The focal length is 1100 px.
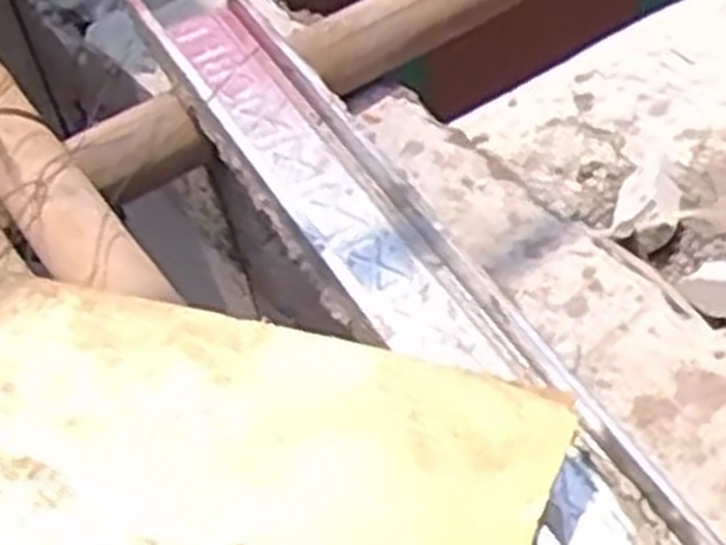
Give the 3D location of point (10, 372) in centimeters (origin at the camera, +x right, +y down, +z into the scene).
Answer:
(-15.6, 4.6, 50.9)

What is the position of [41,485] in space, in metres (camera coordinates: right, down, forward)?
(-0.137, 0.092, 0.485)

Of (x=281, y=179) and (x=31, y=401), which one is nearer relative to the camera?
(x=31, y=401)

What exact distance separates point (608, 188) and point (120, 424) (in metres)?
1.309

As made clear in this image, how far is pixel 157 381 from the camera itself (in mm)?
522

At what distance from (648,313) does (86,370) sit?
1.216 ft

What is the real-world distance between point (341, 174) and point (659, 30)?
1350mm

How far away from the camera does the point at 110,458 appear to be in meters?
0.496

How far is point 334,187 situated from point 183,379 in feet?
0.792

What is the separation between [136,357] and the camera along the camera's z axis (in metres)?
0.521

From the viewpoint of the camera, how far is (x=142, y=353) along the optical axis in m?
0.524

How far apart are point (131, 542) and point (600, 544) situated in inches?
8.87

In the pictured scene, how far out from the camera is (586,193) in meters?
1.709

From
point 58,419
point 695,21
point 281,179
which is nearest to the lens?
point 58,419

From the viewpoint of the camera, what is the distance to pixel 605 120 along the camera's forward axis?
1804 millimetres

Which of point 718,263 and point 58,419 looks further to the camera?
point 718,263

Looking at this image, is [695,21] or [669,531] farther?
[695,21]

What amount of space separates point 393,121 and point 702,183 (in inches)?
38.29

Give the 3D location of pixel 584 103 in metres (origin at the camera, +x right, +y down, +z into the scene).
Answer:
(0.371, -0.280, 1.830)

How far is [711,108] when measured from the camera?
1.779 m

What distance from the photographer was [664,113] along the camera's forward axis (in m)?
1.761

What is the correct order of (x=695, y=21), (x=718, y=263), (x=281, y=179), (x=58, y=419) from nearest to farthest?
(x=58, y=419) → (x=281, y=179) → (x=718, y=263) → (x=695, y=21)

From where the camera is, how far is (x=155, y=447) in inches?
19.87
